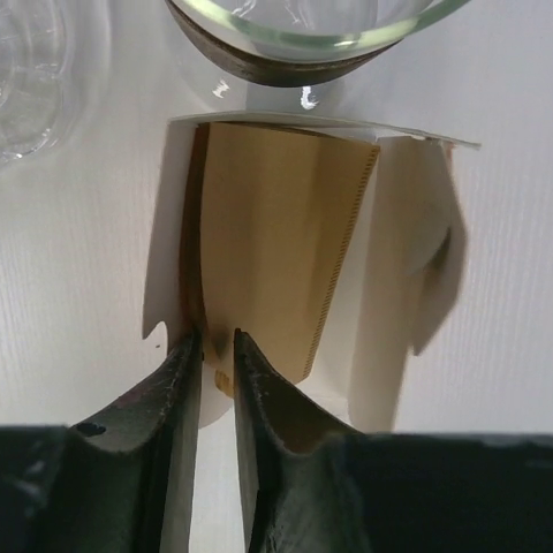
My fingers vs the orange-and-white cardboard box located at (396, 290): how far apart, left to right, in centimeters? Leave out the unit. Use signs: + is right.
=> 8
